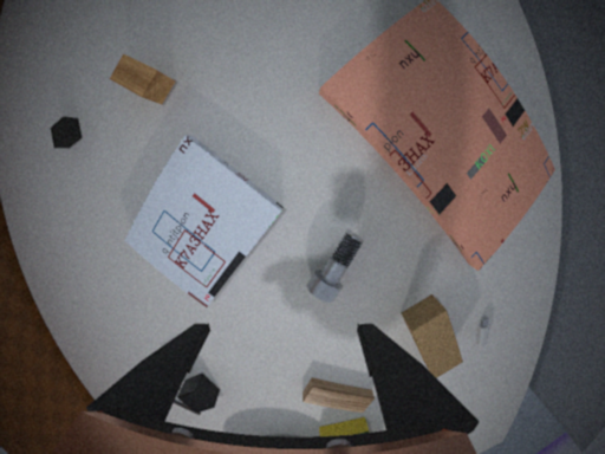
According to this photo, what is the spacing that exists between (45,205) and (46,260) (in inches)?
3.29

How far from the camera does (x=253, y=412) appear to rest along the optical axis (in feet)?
1.036

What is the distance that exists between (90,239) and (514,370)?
667 mm

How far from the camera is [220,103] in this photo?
225 mm

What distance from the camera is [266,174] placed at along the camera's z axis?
0.791 ft

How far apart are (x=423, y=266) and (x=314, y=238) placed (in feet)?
0.397

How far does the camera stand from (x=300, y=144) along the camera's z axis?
23.5 centimetres

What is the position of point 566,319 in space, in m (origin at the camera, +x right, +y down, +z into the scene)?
(0.608, 0.214, 0.380)

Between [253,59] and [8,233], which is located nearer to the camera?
[253,59]

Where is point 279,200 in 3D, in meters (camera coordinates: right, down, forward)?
(-0.021, -0.024, 0.247)

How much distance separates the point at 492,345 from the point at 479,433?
0.939 ft

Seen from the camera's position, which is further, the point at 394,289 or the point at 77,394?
the point at 77,394

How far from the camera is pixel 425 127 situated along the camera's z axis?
0.211m

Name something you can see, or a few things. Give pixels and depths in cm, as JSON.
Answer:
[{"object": "bolt", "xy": [334, 270], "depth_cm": 23.7}, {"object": "box", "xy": [200, 220], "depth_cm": 23.0}, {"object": "block", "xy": [142, 79], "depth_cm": 18.1}, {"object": "plug", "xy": [482, 332], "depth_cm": 27.6}, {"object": "book", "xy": [446, 127], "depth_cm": 21.1}]

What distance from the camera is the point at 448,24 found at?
0.185 metres

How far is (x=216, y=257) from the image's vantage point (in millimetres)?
238

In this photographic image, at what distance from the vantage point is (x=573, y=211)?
34.5 centimetres

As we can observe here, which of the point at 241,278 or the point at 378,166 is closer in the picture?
the point at 378,166
